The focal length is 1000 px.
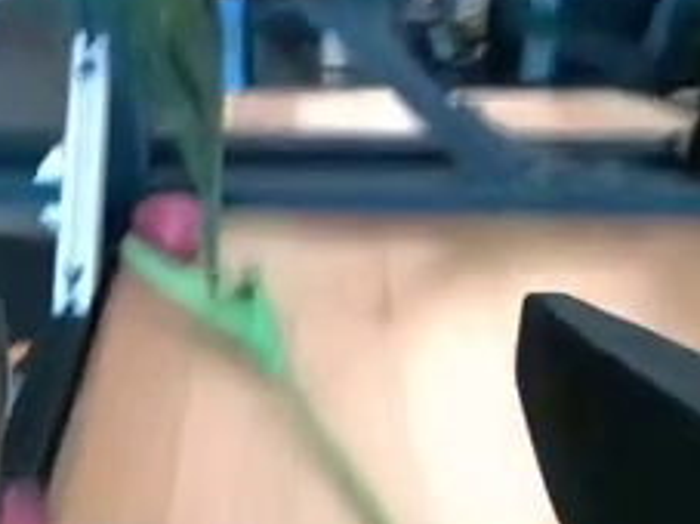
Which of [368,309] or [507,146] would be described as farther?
[507,146]

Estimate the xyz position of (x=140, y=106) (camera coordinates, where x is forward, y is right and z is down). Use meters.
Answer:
(0.566, -0.122, -0.090)

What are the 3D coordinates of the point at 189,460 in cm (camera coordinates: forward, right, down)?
(41.2, -6.6, 8.1)

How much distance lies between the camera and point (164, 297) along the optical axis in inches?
20.30

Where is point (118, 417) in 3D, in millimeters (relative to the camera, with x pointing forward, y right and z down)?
(432, -101, 68)

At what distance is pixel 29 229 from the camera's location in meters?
0.555

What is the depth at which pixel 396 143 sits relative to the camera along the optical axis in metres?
0.634

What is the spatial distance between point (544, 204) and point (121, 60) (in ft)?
0.834

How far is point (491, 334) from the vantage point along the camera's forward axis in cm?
50.1

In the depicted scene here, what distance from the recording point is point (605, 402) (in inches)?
3.75

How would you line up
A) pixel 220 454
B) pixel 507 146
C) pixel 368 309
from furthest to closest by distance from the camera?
pixel 507 146, pixel 368 309, pixel 220 454

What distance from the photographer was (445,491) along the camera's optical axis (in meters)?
0.408

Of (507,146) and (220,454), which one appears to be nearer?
(220,454)

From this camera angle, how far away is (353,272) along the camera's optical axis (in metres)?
0.543

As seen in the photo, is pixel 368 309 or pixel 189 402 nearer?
pixel 189 402

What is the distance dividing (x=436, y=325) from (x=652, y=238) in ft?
0.504

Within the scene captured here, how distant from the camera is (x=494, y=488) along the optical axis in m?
0.410

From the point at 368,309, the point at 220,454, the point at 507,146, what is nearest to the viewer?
the point at 220,454

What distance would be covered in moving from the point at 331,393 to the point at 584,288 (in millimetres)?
158

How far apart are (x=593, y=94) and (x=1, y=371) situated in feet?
2.150

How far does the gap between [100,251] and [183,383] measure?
0.109 m

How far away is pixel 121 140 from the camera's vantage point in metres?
0.559

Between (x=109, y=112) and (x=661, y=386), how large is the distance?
0.493 m
